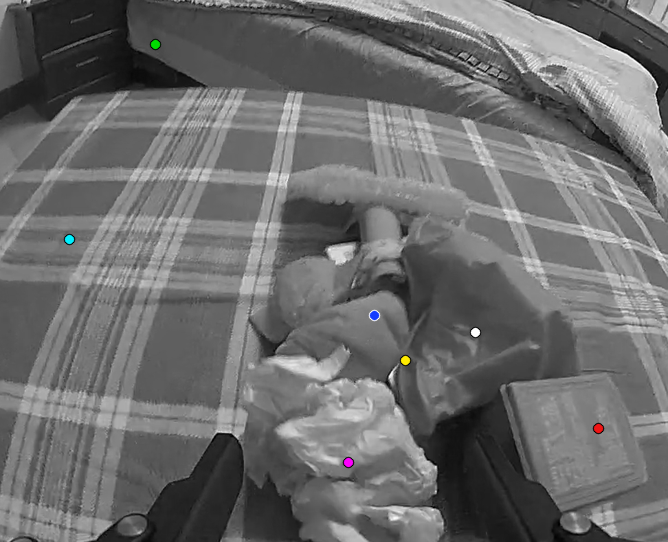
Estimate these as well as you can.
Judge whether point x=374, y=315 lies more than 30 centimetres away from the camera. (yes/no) no
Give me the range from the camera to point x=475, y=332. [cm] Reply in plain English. Along the camera's viewing axis, point x=475, y=332 is 13.1 centimetres out.
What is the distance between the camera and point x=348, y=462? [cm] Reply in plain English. Along the camera's viewing axis, point x=348, y=462 is 9.5 centimetres out.
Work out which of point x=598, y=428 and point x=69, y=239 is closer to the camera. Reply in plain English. Of point x=69, y=239 and point x=598, y=428, the one nearer the lens is point x=598, y=428.
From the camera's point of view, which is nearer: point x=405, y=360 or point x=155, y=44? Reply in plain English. Of point x=405, y=360 and point x=155, y=44, the camera is closer to point x=405, y=360.
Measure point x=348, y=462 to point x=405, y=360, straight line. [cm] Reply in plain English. In the real scene, point x=348, y=462 and point x=405, y=360 are separated by 4.6 centimetres, point to point.
